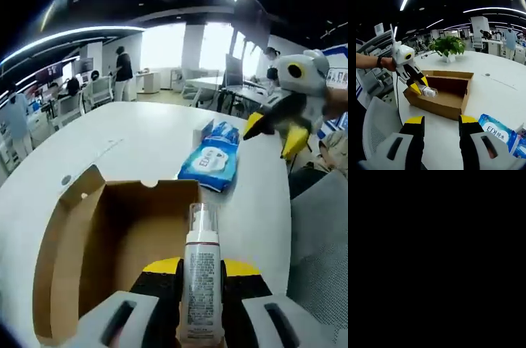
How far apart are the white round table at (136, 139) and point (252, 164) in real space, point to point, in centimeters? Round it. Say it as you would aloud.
thirty-nine centimetres

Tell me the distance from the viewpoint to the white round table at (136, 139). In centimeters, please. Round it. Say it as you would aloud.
fifty-two centimetres

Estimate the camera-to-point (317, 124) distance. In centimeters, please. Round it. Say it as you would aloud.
thirteen centimetres

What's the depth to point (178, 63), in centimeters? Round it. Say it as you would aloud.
three hundred sixty-two centimetres

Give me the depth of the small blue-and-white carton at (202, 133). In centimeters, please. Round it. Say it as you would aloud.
forty-three centimetres

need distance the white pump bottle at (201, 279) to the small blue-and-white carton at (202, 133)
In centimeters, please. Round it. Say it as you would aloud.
forty-one centimetres

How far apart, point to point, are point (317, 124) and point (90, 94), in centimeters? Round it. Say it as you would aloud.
three hundred twelve centimetres

